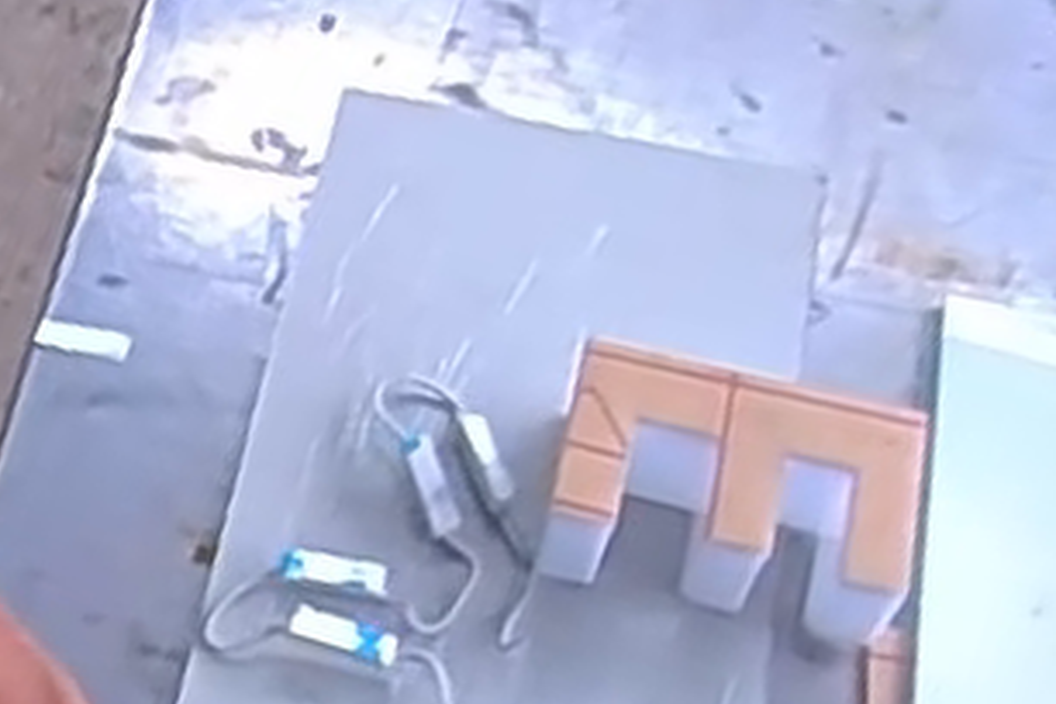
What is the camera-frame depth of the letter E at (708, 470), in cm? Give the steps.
Edge pixels: (556, 458), (916, 543)
Real span across the view: about 9.1 cm
Span in the image = sqrt((916 - 556)^2 + (543 - 458)^2) = 370 px
Focal length: about 2040 px
Distance = focal length * real span / span in the image = 2040 * 9.1 / 370 = 50.2 cm
